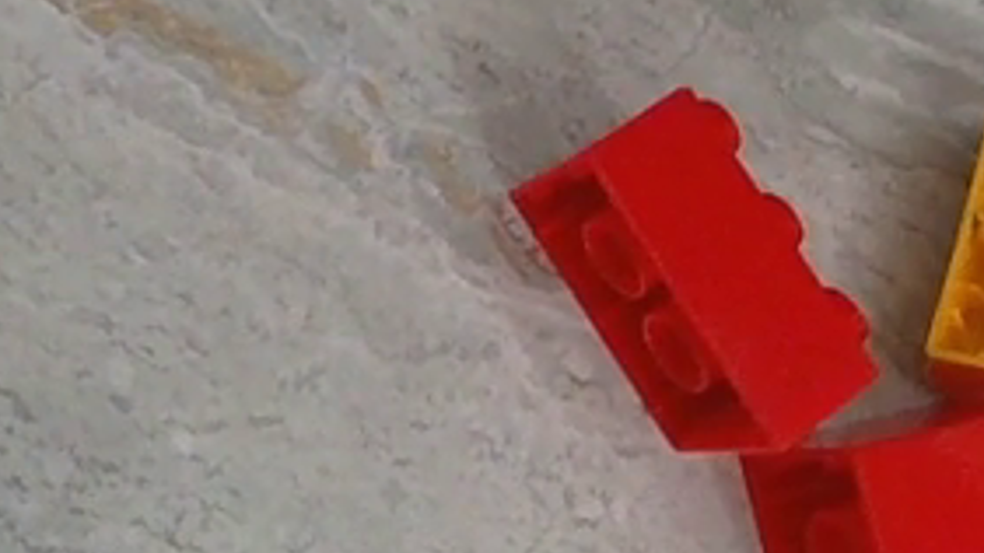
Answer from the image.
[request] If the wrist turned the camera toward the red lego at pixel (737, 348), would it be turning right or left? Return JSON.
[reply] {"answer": "right"}
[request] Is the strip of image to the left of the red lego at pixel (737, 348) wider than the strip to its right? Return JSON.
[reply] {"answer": "yes"}
